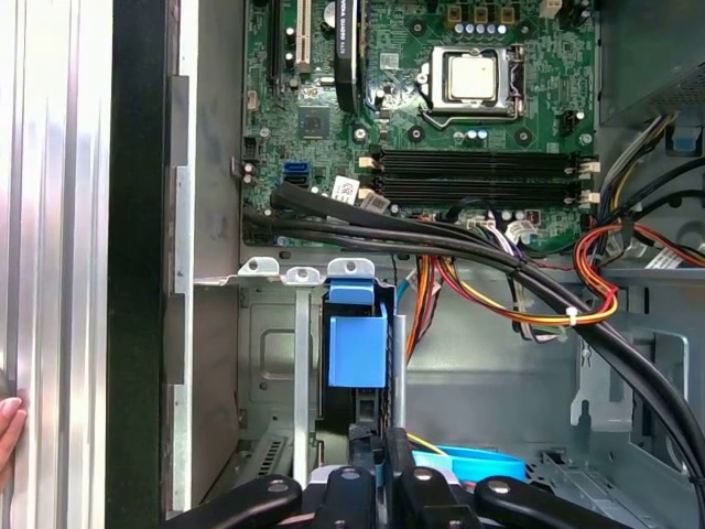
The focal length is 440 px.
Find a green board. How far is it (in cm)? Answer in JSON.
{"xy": [559, 68], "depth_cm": 30.6}
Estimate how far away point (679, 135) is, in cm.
31.3
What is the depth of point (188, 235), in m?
0.152
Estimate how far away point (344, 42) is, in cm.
23.7
